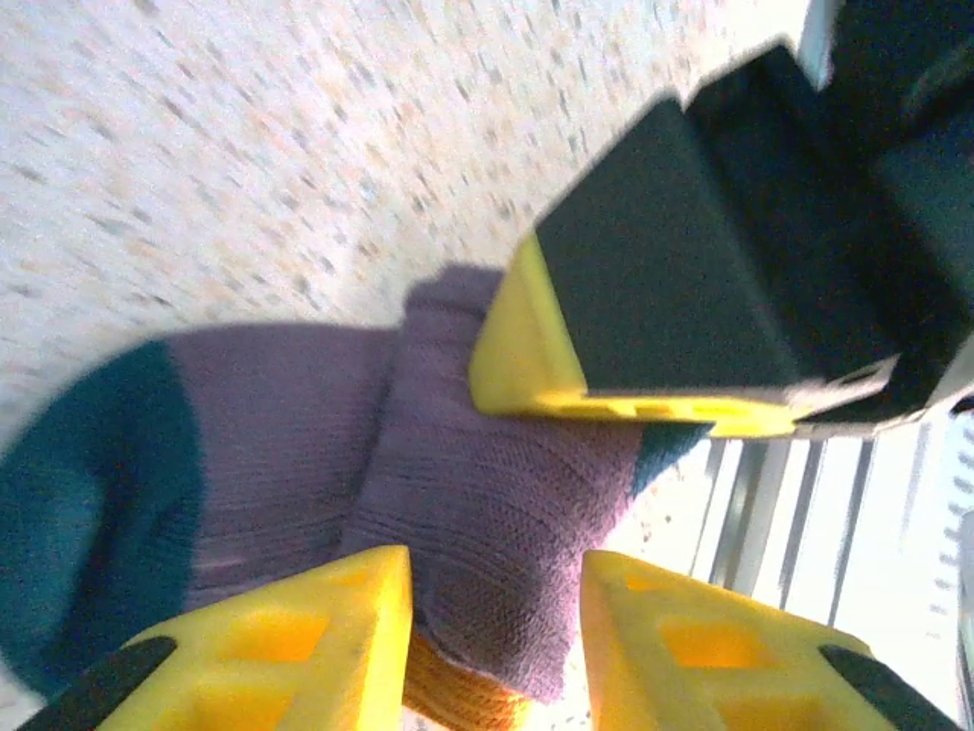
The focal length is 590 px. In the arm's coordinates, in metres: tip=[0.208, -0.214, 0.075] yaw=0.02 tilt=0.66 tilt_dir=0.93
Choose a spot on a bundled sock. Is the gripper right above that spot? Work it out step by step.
Bundled sock: pixel (187, 478)
Where the gripper would land: (451, 551)
Error right in the image ≈ -0.046 m
Error up in the image ≈ 0.011 m
Image right, in the arm's axes = (cos(yaw), sin(yaw)) = (cos(0.02), sin(0.02)) = (1.000, 0.020)
Image up, in the arm's axes = (-sin(yaw), cos(yaw)) = (-0.020, 1.000)
Move = error right × image right + error up × image up = -0.046 × (1.000, 0.020) + 0.011 × (-0.020, 1.000) = (-0.046, 0.010) m
Target = tip + move = (0.208, -0.214) + (-0.046, 0.010) = (0.162, -0.204) m
Distance to move = √((-0.046)² + 0.010²) = 0.047 m
Lined up (within 0.02 m)? 0.047 ≥ 0.02, so no
